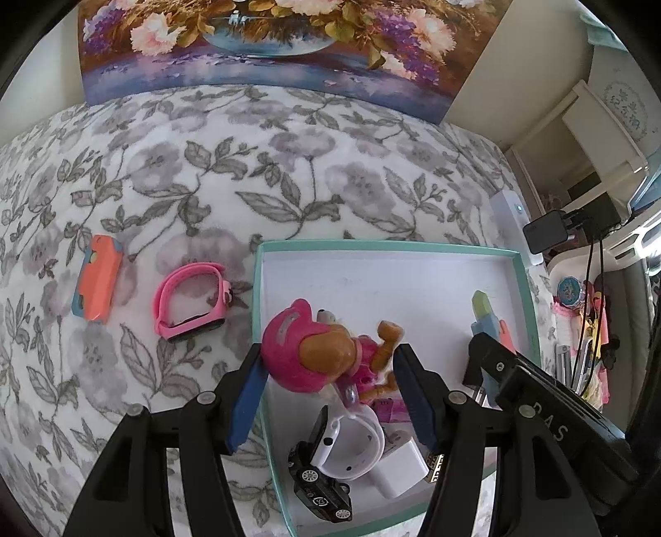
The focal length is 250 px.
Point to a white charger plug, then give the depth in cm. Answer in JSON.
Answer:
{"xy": [399, 463], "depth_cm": 14.5}

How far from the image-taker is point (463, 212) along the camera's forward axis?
0.902ft

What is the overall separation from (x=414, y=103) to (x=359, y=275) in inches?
11.67

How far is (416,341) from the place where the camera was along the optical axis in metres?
0.21

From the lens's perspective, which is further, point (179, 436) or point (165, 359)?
point (165, 359)

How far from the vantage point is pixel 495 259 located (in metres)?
0.25

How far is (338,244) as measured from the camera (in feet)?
0.61

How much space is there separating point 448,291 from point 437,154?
0.20m

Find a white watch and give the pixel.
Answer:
(351, 446)

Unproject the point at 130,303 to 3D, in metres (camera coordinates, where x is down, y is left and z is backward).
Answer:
(0.016, 0.158, -0.156)

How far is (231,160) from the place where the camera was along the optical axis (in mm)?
213

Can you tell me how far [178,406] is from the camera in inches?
5.76

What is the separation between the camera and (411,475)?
0.14 m

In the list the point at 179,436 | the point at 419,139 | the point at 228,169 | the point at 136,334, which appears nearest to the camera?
the point at 179,436

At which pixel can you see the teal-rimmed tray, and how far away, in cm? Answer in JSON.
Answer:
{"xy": [388, 247], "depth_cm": 20.0}

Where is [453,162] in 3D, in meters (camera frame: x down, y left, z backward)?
(-0.175, -0.180, -0.305)

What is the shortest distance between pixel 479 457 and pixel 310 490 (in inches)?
5.26

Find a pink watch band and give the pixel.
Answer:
(190,302)

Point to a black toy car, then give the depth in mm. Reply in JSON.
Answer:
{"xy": [320, 488], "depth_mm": 129}

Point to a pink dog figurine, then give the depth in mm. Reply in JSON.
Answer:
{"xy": [326, 351], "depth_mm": 95}

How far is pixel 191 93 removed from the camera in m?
0.23

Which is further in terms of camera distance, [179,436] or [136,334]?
[136,334]

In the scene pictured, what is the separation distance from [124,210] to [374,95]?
346 mm
